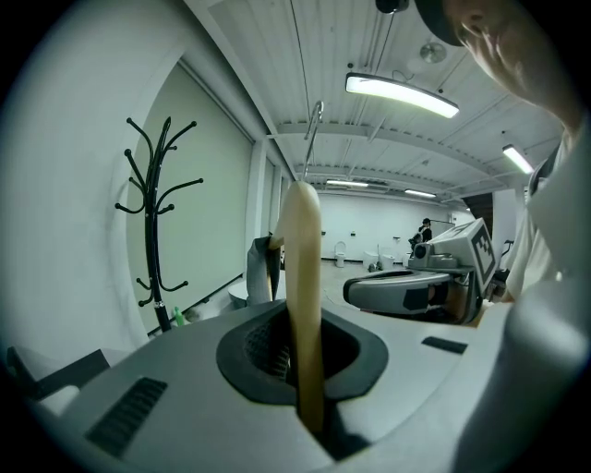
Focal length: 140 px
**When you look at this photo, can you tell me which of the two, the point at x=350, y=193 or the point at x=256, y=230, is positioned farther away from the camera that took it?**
point at x=350, y=193

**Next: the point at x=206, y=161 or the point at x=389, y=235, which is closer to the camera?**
point at x=206, y=161

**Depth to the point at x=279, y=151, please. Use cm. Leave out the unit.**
258

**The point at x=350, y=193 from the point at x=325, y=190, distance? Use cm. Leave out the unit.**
87

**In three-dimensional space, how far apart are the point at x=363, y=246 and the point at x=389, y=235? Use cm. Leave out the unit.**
107

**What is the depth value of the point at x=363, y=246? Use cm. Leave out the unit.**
466

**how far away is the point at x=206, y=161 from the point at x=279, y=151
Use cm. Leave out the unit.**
187

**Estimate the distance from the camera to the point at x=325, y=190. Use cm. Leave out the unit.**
455

